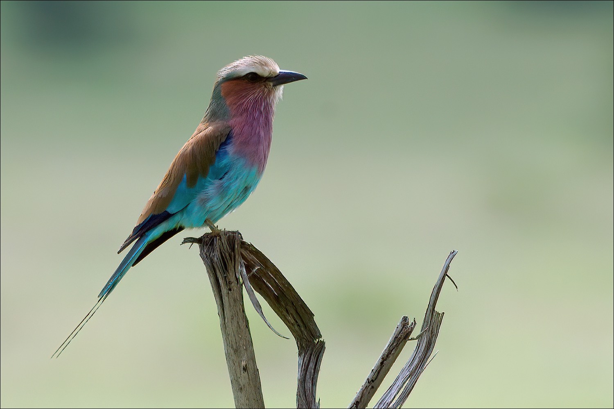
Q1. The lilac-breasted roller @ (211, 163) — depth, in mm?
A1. 858 millimetres or so.

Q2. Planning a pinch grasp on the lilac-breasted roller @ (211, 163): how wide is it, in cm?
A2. I'd estimate 7.8 centimetres.

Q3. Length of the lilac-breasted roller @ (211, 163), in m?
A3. I'd say 0.350 metres.

